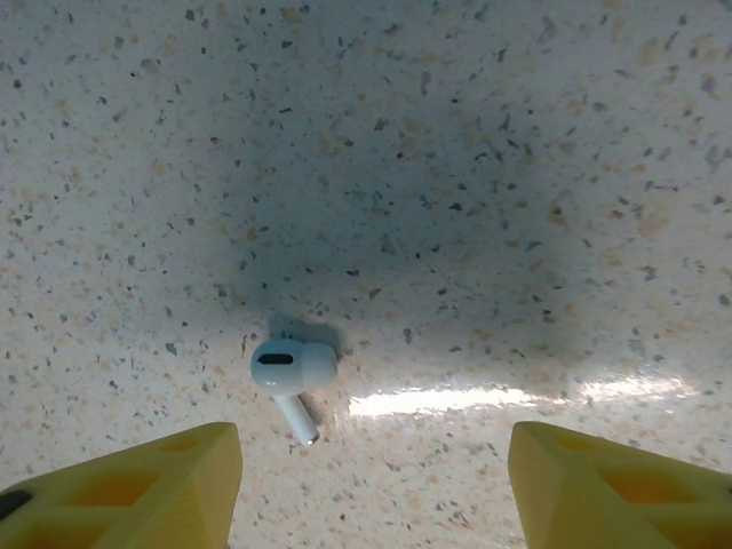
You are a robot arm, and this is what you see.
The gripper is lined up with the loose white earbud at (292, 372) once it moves 2.1 cm to the left and 0.1 cm up.
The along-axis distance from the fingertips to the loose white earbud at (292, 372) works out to 2.3 cm.
